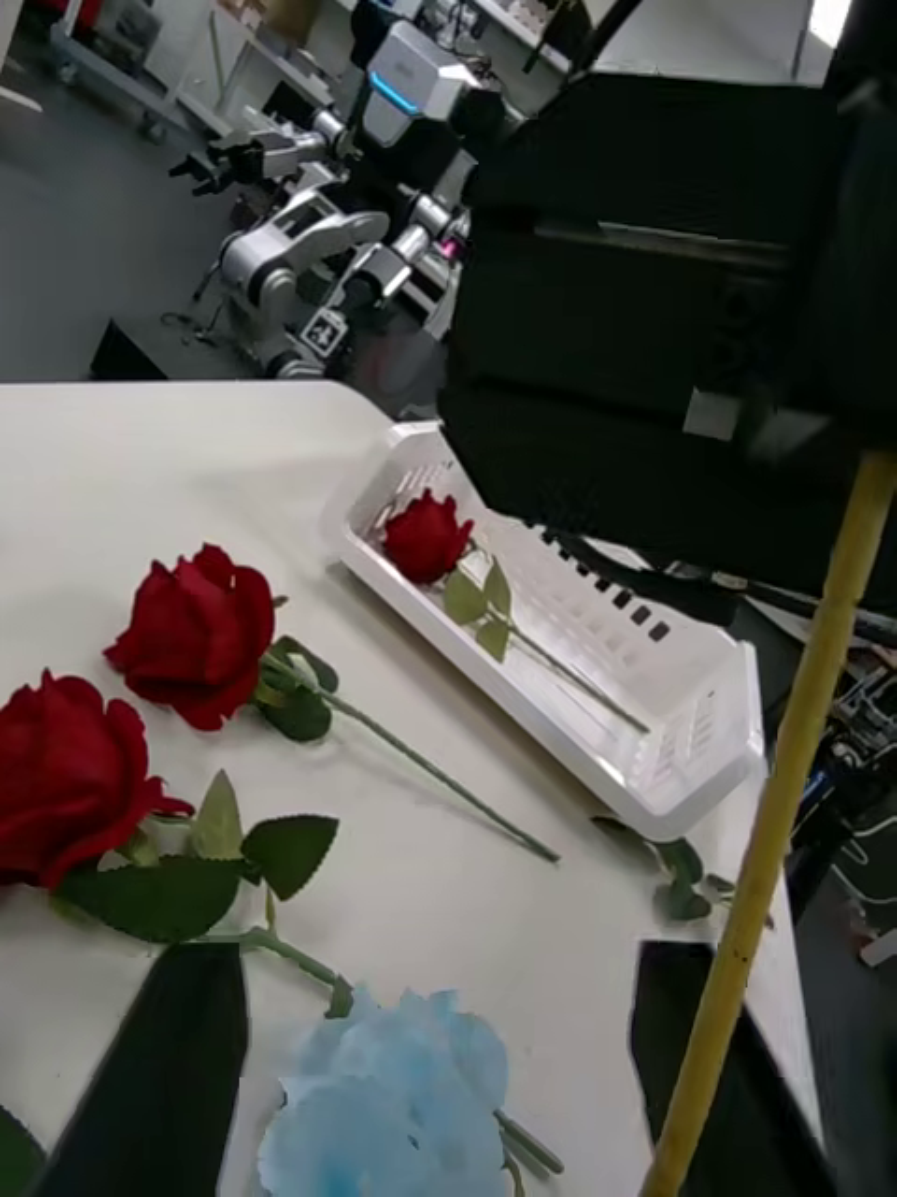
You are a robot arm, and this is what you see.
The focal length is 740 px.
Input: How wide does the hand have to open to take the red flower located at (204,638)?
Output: Approximately 6.8 cm.
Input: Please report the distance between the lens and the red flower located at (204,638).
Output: Approximately 35.4 cm.
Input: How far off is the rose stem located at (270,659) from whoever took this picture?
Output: Approximately 40.3 cm.
